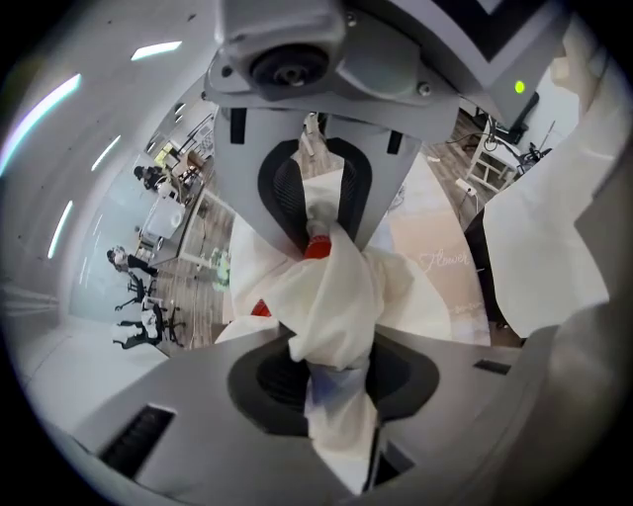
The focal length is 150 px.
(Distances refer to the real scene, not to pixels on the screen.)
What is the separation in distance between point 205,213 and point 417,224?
307.7 cm

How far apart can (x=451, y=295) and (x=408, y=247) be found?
191 mm

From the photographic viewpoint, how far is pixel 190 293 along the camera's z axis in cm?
173.0

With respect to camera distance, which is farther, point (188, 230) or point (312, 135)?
point (312, 135)

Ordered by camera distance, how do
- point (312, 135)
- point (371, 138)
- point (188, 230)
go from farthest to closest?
1. point (312, 135)
2. point (188, 230)
3. point (371, 138)

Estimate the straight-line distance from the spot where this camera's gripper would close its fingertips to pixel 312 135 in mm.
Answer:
2503

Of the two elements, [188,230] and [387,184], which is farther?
[188,230]

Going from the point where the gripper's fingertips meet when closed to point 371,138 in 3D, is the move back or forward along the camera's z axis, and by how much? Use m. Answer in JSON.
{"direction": "back", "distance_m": 0.024}

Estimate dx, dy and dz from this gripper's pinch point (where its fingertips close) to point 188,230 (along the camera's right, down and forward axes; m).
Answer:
(-1.160, -0.213, 0.894)

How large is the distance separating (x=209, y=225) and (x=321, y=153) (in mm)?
2056

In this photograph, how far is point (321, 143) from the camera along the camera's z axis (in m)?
1.756

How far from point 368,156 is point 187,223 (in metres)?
1.525

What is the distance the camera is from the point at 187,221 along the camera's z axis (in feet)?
3.334

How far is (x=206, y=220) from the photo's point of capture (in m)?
2.148

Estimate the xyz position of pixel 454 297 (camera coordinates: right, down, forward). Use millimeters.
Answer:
(372, 139, 337)

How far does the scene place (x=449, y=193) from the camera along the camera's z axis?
3.630 feet

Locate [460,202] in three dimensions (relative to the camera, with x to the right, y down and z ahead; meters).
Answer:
(1.248, -0.438, 1.058)

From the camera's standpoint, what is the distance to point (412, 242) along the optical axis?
0.428 m

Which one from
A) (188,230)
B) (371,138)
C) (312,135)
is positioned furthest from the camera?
(312,135)

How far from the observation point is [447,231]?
403 millimetres

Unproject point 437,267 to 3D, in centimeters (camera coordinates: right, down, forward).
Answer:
(33.6, 5.3, 38.1)

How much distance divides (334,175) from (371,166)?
1.948 ft

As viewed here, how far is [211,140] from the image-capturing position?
235.4 cm

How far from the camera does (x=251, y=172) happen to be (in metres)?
0.090

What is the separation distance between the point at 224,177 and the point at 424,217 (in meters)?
0.540

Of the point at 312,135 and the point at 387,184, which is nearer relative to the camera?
the point at 387,184

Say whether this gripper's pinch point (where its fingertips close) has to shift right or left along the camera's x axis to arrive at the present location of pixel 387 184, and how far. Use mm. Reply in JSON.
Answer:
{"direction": "right", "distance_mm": 35}
